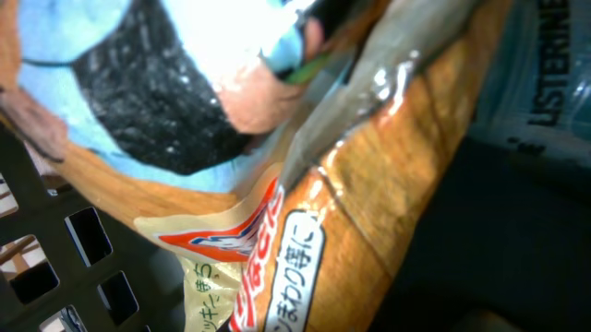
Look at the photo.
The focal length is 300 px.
Looking through the camera, pixel (x=119, y=263) is about 14.4 cm away.
Comparing pixel (x=470, y=302) with pixel (x=73, y=199), the object at greater depth is pixel (x=73, y=199).
The distance between the camera and pixel (x=64, y=290) comes out to 12.7 cm.
The difference in camera distance, pixel (x=162, y=302) minus pixel (x=20, y=158), is 4.2 cm.
Pixel (x=5, y=188) has a depth from the camera of 11.5 cm.
